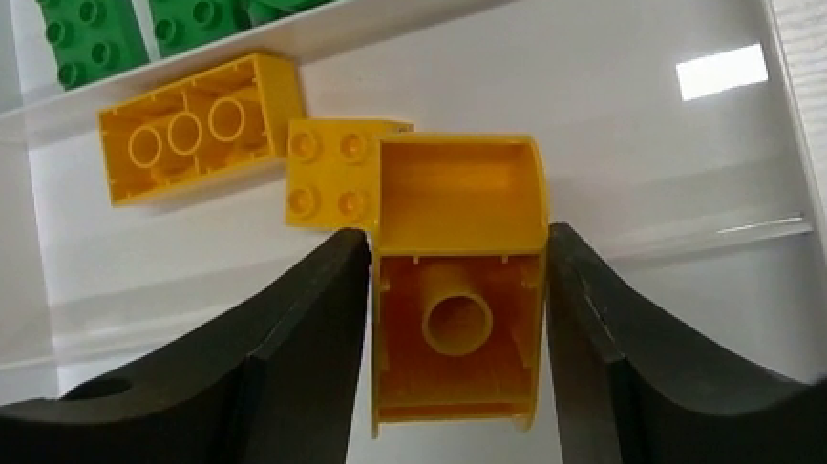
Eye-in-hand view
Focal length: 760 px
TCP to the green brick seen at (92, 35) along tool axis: 11.3 centimetres
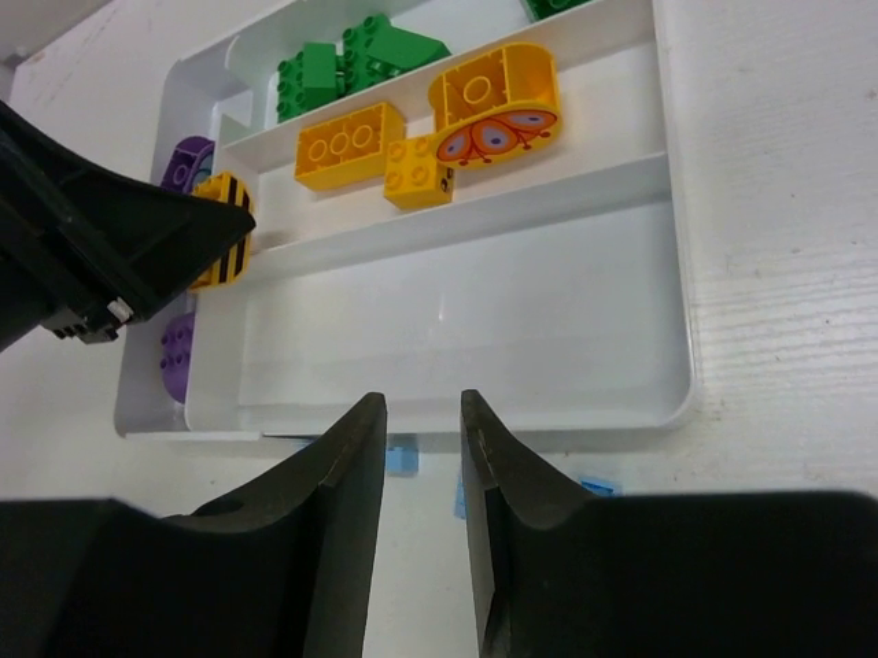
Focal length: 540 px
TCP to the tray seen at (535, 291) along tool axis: 9.5 centimetres
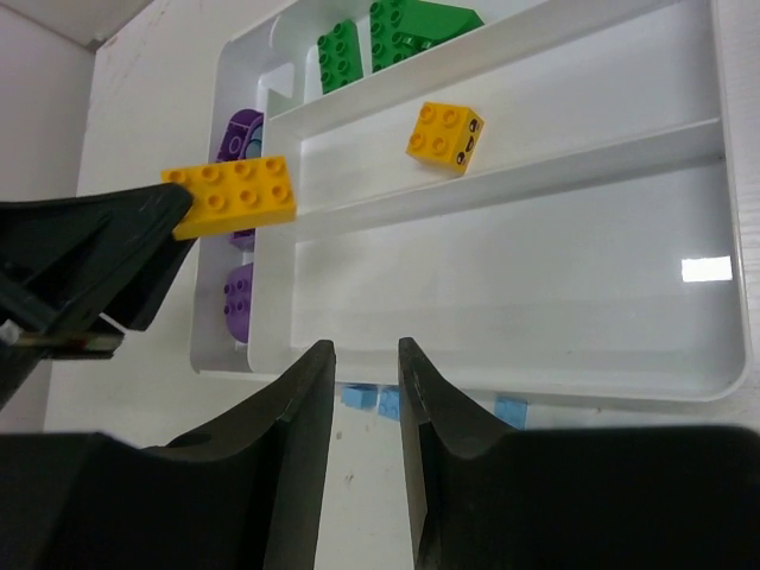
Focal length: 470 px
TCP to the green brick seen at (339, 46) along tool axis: 26.3 centimetres
